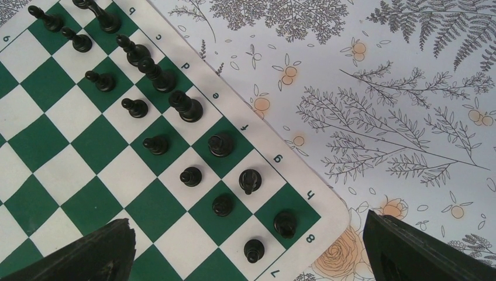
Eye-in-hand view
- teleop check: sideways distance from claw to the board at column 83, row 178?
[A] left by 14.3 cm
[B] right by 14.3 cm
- A
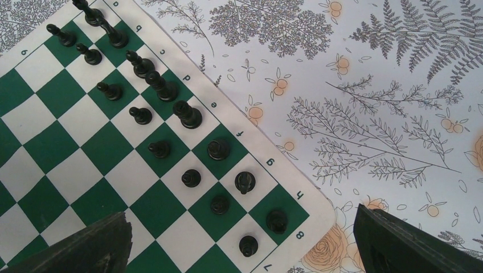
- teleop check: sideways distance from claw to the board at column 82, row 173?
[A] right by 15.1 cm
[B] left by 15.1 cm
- B
